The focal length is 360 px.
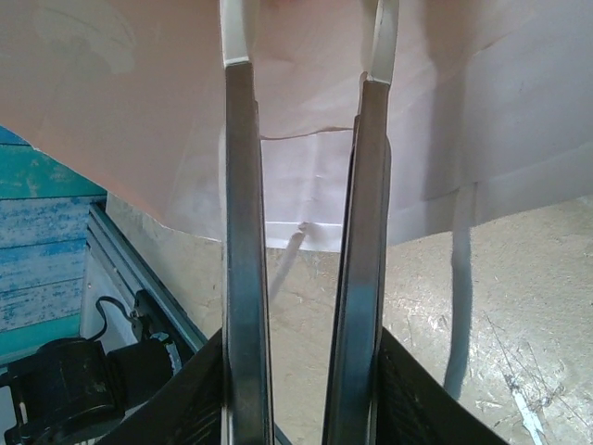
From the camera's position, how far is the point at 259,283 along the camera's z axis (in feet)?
0.252

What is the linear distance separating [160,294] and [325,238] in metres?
0.286

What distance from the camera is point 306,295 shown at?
0.870ft

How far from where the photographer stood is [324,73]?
208mm

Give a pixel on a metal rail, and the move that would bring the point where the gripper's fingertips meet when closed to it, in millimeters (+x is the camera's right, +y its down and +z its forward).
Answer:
(139, 278), offset (-208, 44, 380)

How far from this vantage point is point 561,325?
0.518 ft

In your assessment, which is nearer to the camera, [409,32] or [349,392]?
[349,392]

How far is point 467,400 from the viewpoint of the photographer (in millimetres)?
189

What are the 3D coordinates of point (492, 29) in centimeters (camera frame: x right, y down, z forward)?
(8.6, -8.4, 15.8)

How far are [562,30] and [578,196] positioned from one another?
0.068 m

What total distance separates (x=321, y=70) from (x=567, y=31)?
0.114 m

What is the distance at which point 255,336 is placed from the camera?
75mm

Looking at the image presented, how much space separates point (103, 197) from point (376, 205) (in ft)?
2.043

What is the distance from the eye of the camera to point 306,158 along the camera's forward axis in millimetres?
222

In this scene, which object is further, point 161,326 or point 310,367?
point 161,326

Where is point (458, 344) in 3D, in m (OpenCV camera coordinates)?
(0.085, 0.065, 0.190)

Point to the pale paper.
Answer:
(139, 111)

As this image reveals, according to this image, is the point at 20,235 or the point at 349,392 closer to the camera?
the point at 349,392

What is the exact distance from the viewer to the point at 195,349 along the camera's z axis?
38.7cm
